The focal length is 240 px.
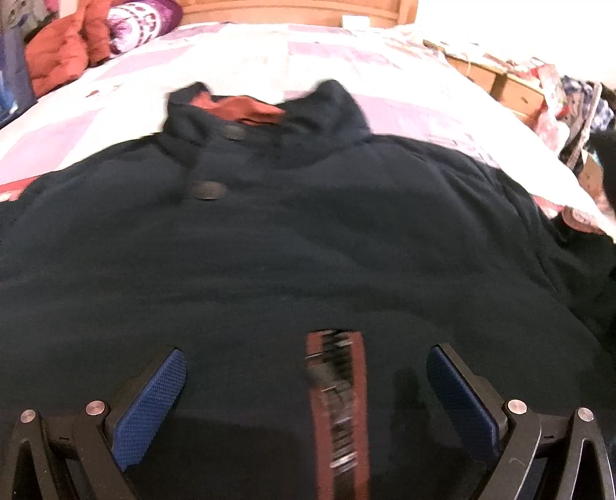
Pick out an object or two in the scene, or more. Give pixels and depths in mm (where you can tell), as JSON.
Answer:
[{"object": "rust zipper strip", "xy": [338, 404]}, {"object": "large dark navy jacket", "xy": [308, 231], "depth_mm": 168}]

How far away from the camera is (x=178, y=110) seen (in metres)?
0.193

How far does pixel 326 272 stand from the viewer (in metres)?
0.149

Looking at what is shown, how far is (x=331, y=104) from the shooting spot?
8.76 inches

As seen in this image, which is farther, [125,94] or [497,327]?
[125,94]

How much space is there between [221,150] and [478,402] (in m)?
0.231

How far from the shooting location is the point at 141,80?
1.134 ft

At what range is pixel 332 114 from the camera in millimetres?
220

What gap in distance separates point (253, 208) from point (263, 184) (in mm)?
26

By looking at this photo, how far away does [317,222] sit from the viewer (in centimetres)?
17.2

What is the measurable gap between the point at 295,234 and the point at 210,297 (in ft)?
0.227

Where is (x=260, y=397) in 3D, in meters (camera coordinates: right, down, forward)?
(-0.021, 0.069, 0.102)

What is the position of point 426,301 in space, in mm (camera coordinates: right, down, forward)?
(76, 32, 139)

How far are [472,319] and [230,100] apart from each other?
0.287 meters

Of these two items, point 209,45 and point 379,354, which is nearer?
point 379,354

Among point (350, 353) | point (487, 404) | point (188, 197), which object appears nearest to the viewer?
point (487, 404)

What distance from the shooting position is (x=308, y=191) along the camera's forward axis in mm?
184

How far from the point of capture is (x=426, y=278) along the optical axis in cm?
14.9
